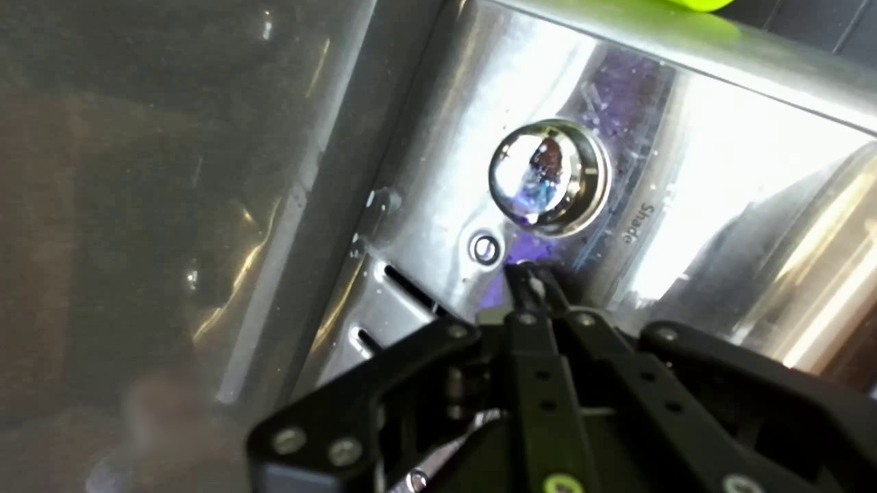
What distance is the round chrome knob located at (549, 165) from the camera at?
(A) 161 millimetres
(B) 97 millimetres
A
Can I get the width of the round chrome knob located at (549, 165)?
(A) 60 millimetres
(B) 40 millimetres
B
